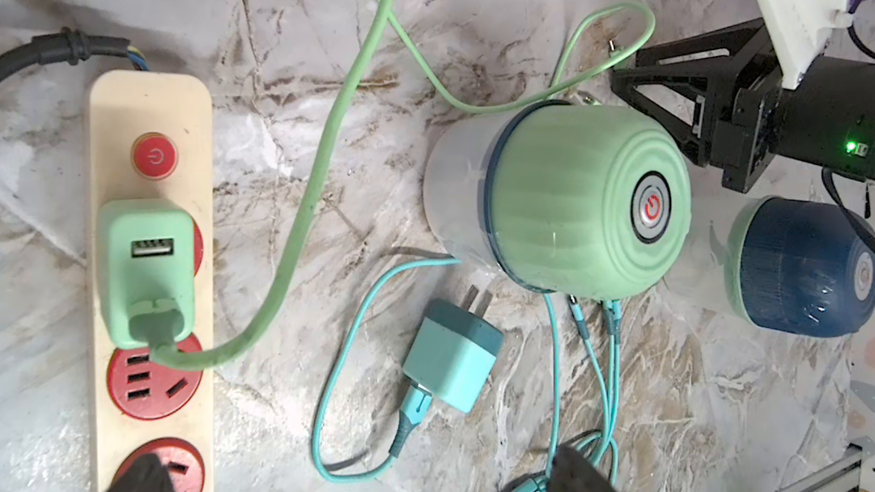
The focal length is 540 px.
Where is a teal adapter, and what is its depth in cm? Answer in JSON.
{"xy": [452, 357], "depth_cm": 28.7}
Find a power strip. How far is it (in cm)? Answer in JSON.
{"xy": [150, 111], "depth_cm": 21.6}
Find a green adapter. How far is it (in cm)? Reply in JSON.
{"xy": [145, 239], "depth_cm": 17.2}
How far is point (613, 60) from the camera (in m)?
0.384
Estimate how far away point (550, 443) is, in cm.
38.2
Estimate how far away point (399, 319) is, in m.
0.314
